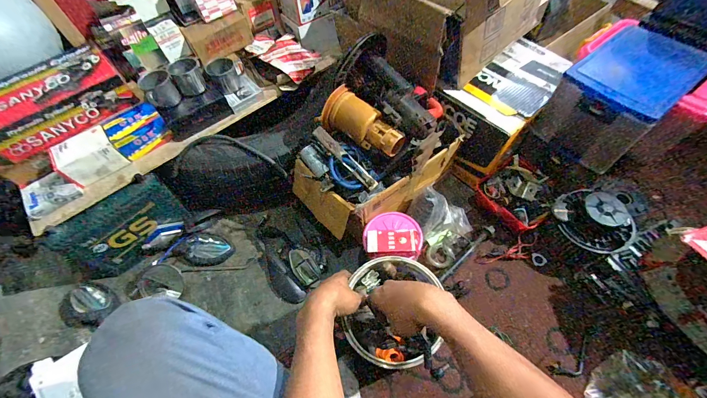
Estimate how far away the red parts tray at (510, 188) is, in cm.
76.5
